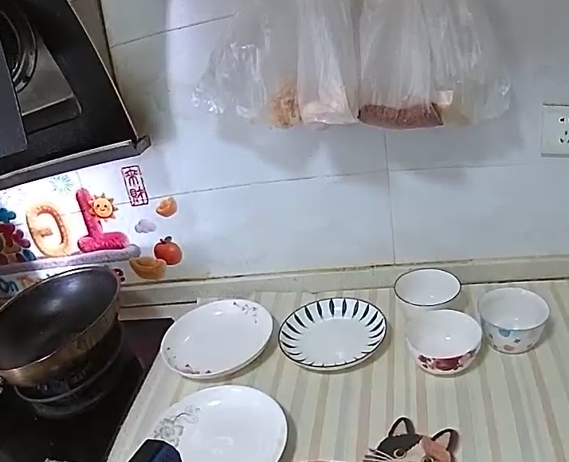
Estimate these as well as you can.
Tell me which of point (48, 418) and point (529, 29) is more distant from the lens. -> point (48, 418)
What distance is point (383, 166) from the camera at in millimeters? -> around 820 millimeters
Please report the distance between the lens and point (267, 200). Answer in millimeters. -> around 891 millimeters
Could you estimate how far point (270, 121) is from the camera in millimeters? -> around 741 millimeters
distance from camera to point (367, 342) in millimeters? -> around 785 millimeters
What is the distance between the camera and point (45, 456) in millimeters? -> around 685 millimeters
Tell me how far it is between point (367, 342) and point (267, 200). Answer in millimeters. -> around 308 millimeters
